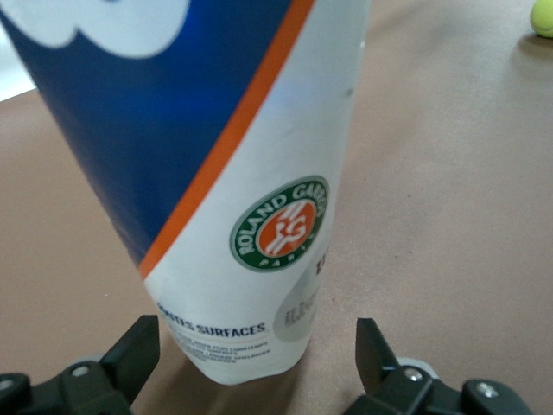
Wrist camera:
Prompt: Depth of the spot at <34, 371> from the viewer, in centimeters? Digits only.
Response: 17.0

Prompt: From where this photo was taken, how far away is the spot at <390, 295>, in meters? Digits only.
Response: 0.196

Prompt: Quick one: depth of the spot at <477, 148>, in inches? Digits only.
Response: 11.4

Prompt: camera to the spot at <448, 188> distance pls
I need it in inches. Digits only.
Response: 10.1

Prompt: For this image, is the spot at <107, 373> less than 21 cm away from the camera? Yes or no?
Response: yes

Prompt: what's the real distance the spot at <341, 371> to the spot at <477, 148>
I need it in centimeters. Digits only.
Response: 23.2

